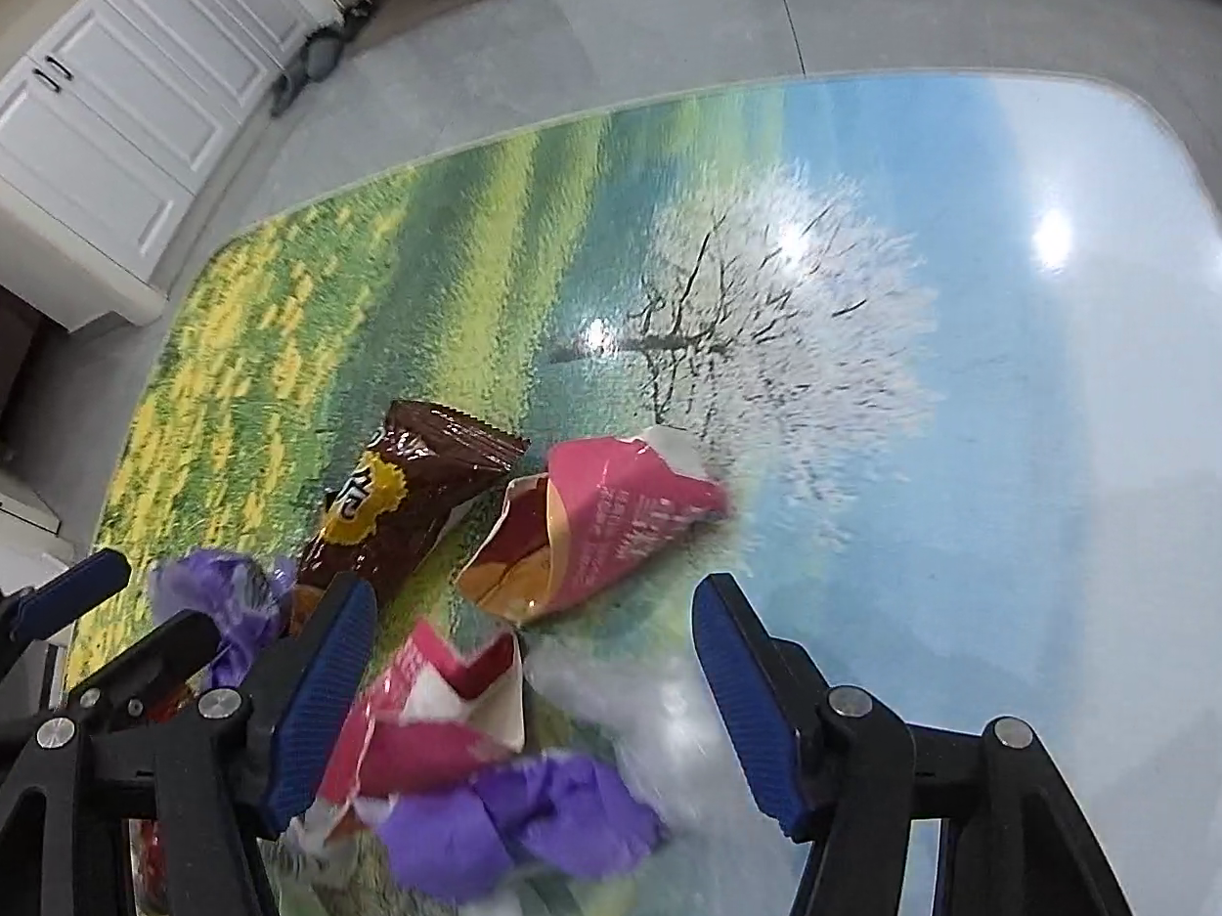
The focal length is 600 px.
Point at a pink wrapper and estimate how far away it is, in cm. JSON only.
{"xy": [579, 524], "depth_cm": 15.3}
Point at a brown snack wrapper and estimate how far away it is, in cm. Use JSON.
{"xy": [432, 458], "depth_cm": 18.7}
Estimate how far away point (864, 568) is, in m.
0.136
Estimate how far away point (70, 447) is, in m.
1.686
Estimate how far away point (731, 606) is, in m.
0.096
